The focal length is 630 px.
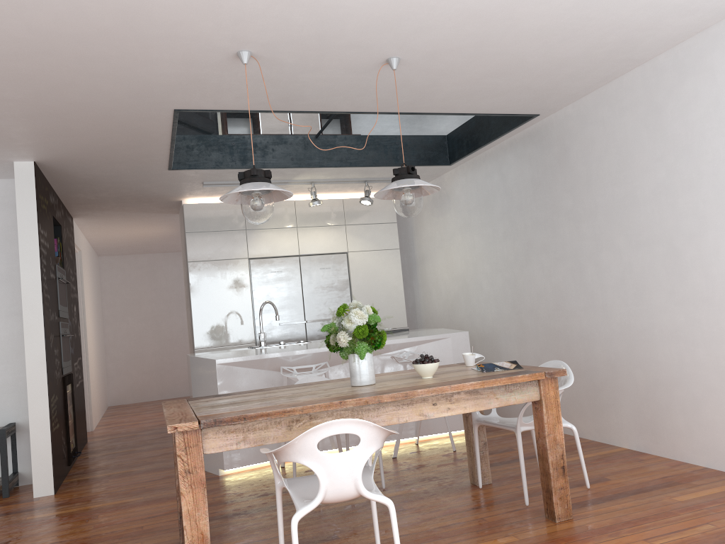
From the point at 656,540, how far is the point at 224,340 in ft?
15.6

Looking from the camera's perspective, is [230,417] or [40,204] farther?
[40,204]

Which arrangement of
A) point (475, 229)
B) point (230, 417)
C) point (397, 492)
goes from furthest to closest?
point (475, 229)
point (397, 492)
point (230, 417)

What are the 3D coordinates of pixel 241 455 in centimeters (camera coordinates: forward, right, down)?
(472, -91, 138)

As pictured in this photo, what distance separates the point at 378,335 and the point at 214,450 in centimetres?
104

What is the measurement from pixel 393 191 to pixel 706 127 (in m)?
1.83

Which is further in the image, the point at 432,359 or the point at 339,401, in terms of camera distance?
the point at 432,359

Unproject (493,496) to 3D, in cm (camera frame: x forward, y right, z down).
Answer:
(358, 74, 128)

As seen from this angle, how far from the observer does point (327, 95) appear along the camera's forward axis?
157 inches

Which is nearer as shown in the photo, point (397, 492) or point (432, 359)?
point (432, 359)

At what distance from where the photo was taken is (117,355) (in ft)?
34.5

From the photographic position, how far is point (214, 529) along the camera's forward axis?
346 cm

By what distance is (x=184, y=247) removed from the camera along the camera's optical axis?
6880 millimetres

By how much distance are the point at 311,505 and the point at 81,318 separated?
249 inches

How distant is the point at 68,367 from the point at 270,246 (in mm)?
2323

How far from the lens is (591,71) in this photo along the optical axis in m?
4.02

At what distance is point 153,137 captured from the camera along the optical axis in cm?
451

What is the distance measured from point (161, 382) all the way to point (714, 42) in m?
9.54

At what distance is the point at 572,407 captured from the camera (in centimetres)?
490

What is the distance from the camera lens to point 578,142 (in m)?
4.62

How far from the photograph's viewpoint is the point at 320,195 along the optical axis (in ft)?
23.6

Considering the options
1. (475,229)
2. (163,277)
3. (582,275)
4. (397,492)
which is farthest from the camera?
(163,277)

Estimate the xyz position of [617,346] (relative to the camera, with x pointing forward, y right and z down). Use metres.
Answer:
(4.38, 1.78, 0.52)
